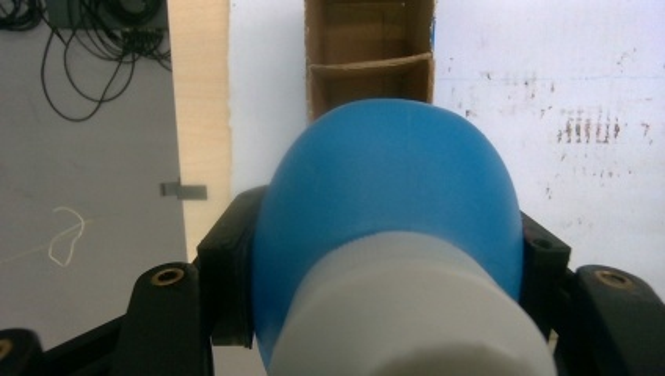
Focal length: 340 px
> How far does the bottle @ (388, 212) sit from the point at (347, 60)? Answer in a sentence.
The distance of the point at (347, 60) from the bottle @ (388, 212) is about 38.8 cm.
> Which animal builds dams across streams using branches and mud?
The beaver
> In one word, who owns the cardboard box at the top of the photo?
Unknown
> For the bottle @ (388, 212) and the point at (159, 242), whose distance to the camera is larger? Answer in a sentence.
Of the bottle @ (388, 212) and the point at (159, 242), the camera is farther from the point at (159, 242).
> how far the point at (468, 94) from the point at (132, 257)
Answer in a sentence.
A straight line from the point at (468, 94) to the point at (132, 257) would be 131.1 cm long.
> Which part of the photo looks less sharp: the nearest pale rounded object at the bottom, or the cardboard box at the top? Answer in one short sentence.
The pale rounded object at the bottom looks less sharp.
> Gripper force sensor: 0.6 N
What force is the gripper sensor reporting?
0.6 N
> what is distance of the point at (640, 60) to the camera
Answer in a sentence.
The distance from the camera to the point at (640, 60) is 39.8 cm.
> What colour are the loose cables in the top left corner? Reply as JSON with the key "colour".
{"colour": "black"}
